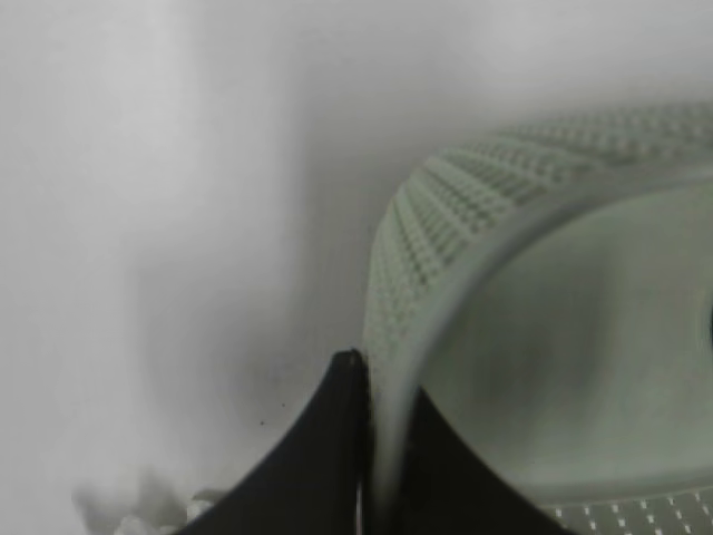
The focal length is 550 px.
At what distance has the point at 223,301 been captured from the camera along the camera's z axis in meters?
0.174

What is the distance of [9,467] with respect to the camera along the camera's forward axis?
0.602ft

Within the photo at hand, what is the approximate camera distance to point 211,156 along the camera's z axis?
15.8 cm

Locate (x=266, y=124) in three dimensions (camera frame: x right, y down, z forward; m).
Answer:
(-0.026, -0.036, 0.157)

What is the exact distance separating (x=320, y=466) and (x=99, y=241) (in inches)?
4.56

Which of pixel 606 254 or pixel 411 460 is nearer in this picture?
pixel 411 460

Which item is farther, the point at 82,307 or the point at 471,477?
the point at 82,307

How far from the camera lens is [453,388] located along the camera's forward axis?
0.555 feet

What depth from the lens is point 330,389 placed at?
0.099 m

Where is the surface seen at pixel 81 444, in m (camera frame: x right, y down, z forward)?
(-0.091, 0.065, 0.184)

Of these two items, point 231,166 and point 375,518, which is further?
point 231,166

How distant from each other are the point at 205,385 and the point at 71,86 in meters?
0.099

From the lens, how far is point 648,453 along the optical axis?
18.3cm

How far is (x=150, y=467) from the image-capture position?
191 millimetres

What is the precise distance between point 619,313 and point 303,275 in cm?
9.8

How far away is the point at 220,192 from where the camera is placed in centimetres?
16.2

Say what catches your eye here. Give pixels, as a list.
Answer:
- basket (468,213)

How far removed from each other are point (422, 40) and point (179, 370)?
127 millimetres
